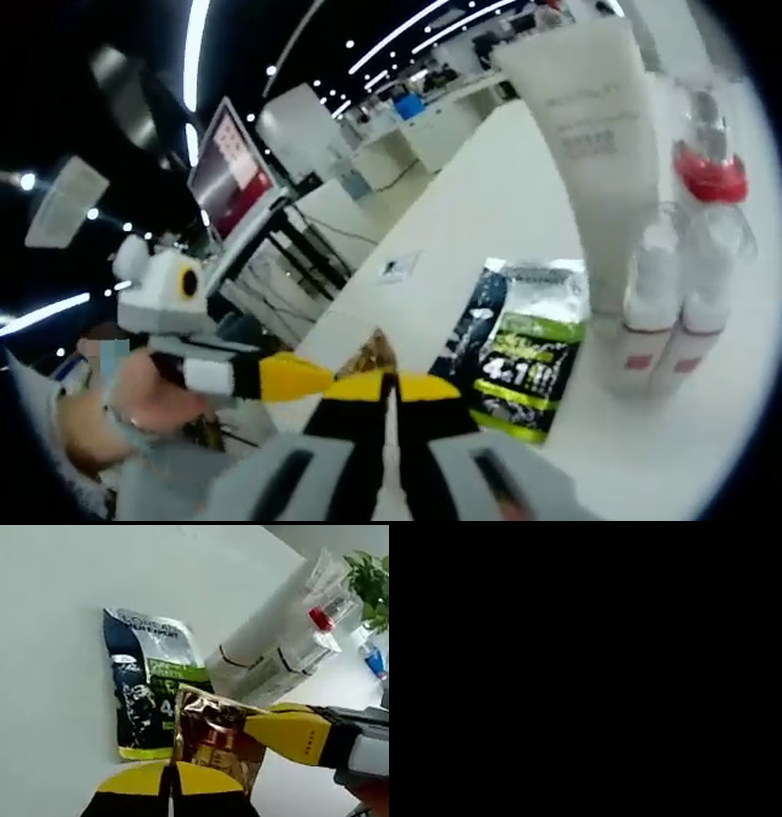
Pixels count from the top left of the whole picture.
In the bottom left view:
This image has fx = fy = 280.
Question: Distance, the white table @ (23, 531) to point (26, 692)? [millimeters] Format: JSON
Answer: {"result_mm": 216}

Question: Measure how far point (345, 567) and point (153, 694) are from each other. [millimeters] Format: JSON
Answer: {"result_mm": 215}

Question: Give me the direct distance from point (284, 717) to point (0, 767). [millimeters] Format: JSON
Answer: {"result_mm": 175}

